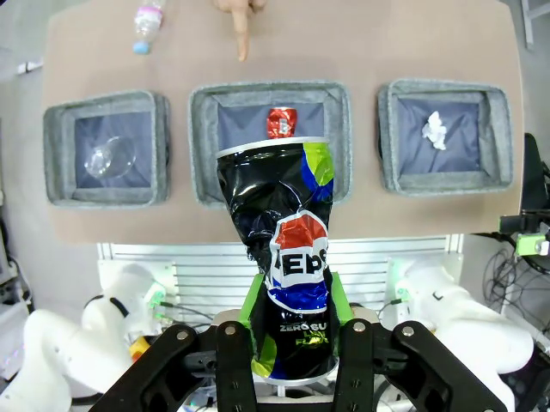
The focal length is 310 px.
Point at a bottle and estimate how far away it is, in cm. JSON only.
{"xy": [149, 13], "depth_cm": 50.1}
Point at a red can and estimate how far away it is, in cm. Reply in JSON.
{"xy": [284, 118], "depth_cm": 54.7}
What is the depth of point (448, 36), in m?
0.55
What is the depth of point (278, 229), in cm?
12.4
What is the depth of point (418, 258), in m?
0.80
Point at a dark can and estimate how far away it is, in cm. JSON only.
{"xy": [276, 182], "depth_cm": 12.2}
